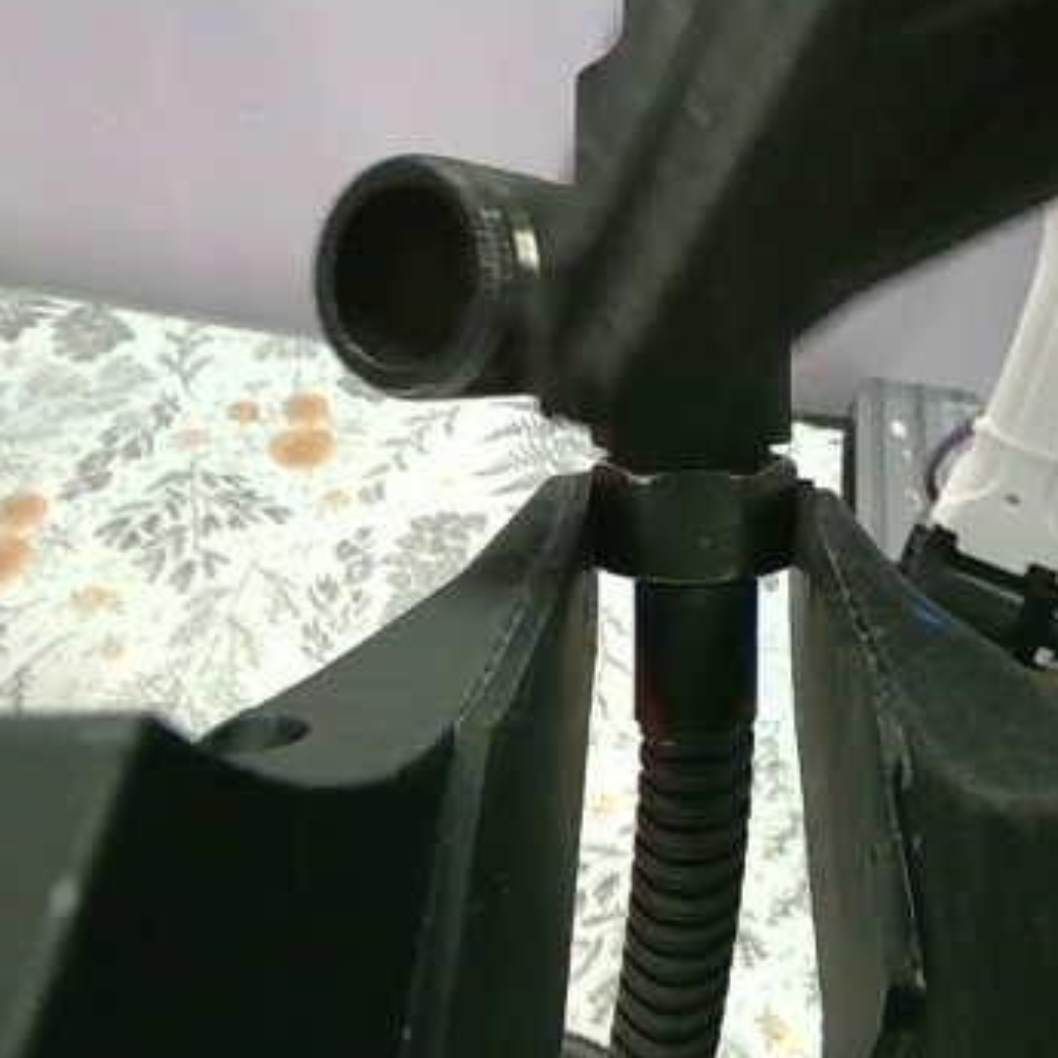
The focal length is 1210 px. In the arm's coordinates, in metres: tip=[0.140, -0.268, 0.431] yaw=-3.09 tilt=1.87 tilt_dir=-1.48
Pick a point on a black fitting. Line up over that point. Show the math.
Black fitting: at (433, 243)
Going straight down, the gripper lands: below the picture
Error right in the picture ≈ -0.028 m
Error up in the picture ≈ -0.018 m, ignoring height (the point only appears above the landing spot because of the viewpoint)
Picture right, in the arm's axes = (cos(yaw), sin(yaw)) = (cos(-3.09), sin(-3.09)) = (-0.999, -0.052)
Picture up, in the arm's axes = (-sin(yaw), cos(yaw)) = (0.052, -0.999)
Move = error right × picture right + error up × picture up = -0.028 × (-0.999, -0.052) + (-0.018) × (0.052, -0.999) = (0.027, 0.019) m
New position = tip + move = (0.140, -0.268) + (0.027, 0.019) = (0.167, -0.249) m
Distance to move = √(0.027² + 0.019²) = 0.033 m
Already lined up (within 0.02 m)? 0.033 ≥ 0.02, so no
